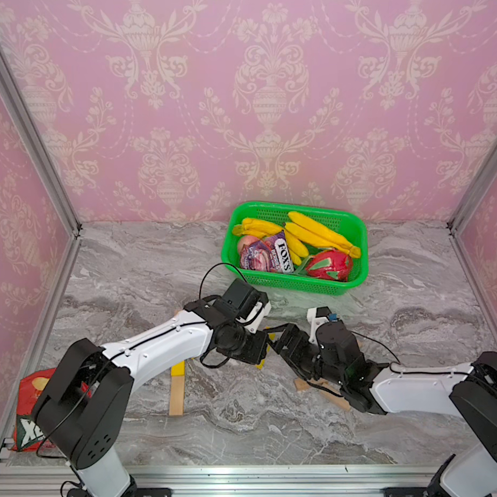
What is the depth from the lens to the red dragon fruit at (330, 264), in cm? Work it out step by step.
Edge pixels: (308, 259), (352, 268)
Actual span ≈ 11.5 cm
Apparent span = √((352 - 308)² + (268 - 259)²) = 45 px
Focal length ≈ 400 px
Distance = focal length · actual span / apparent span = 400 · 11.5 / 45 = 102.2 cm
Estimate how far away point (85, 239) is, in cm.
121.5
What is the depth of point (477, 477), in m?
0.57
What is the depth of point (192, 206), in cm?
120.5
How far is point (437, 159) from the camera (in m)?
1.08
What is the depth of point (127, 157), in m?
1.08
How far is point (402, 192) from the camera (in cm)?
117.3
